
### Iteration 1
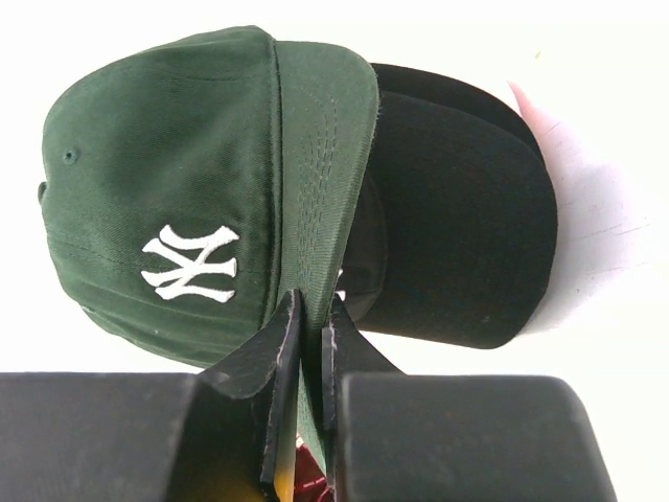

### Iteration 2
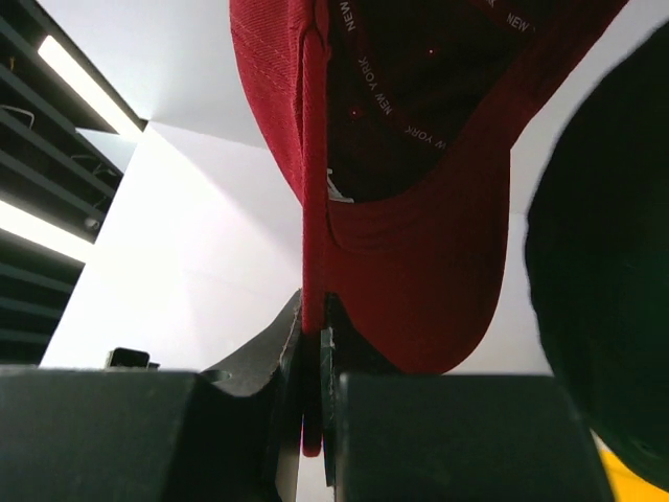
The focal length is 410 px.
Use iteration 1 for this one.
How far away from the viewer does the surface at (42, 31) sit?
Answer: 44.8 centimetres
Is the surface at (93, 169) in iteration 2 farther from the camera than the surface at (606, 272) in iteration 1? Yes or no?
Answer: yes
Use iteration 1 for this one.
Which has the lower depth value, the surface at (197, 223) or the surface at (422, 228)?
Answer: the surface at (197, 223)
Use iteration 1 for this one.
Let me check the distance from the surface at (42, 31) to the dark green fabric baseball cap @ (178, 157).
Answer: 42.9 centimetres
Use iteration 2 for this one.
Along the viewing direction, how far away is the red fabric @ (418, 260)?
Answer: 20.6 centimetres
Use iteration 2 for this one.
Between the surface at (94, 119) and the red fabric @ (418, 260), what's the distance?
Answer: 244.2 centimetres
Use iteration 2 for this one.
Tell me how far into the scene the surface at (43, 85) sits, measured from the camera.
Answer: 182.4 centimetres
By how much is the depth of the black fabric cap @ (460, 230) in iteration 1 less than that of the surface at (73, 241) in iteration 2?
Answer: 187.2 centimetres
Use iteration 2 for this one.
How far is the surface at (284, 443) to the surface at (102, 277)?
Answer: 93.7 centimetres
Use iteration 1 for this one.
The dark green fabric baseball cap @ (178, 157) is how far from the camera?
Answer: 17.4 centimetres
